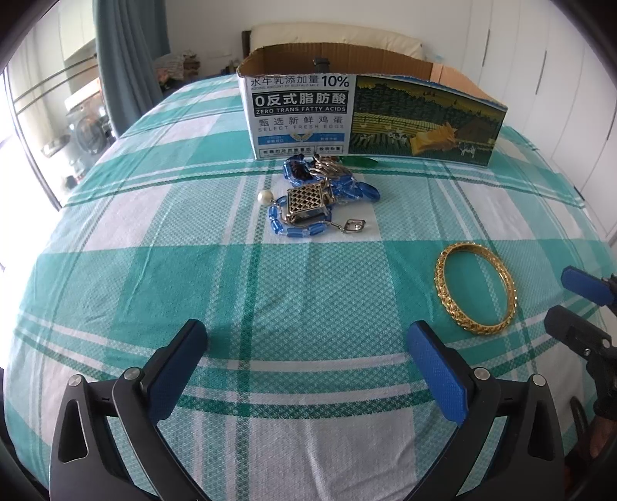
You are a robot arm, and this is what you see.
depth at the point at <434, 147> (cm): 19.9
depth at the point at <393, 71> (cm): 28.0
depth at the point at <458, 326> (cm): 11.1
depth at the point at <333, 132> (cm): 18.8
depth at the point at <306, 377> (cm): 9.9
depth at the point at <358, 79> (cm): 14.5
